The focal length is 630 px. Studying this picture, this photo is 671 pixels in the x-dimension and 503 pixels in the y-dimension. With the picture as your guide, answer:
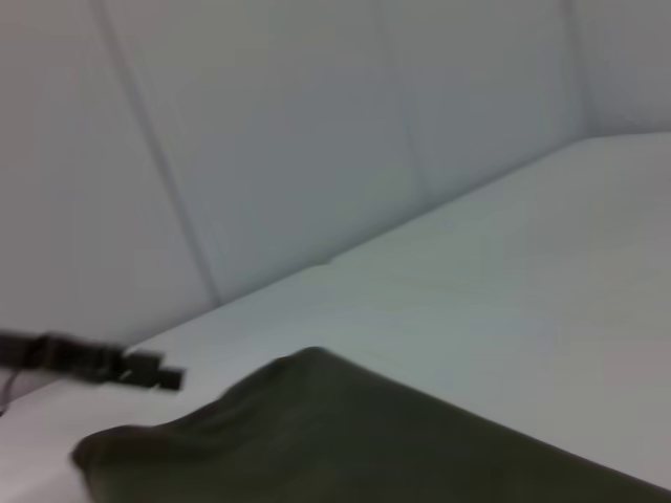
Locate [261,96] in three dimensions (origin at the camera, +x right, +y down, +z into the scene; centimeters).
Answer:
(-10.7, -21.0, 85.1)

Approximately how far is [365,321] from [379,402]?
0.594ft

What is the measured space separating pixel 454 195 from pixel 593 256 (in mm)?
412

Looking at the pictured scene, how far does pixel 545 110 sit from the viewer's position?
43.90 inches

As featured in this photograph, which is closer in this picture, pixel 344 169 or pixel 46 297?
pixel 46 297

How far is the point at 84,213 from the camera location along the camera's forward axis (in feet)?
2.484

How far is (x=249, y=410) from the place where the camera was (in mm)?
524

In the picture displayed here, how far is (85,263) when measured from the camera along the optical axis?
76.7 centimetres

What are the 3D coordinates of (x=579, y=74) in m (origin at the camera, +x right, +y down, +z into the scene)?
(0.419, -0.316, 1.131)

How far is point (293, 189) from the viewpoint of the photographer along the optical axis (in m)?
0.892

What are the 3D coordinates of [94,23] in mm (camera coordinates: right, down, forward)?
(-283, -265, 737)

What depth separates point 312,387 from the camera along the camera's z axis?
516mm

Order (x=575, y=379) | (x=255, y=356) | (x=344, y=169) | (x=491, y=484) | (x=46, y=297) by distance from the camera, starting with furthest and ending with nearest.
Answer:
1. (x=344, y=169)
2. (x=46, y=297)
3. (x=255, y=356)
4. (x=575, y=379)
5. (x=491, y=484)

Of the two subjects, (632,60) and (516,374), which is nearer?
(516,374)

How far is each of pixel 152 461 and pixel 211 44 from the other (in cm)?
53.5

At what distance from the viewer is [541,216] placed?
81.6 centimetres

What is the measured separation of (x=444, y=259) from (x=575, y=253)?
0.158 metres

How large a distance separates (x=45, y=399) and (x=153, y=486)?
0.314 metres

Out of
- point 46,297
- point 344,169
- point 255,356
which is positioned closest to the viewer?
point 255,356

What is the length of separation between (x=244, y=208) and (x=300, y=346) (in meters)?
0.281

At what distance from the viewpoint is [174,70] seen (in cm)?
78.9

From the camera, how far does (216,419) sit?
0.520 meters

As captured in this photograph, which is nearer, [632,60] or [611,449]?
[611,449]
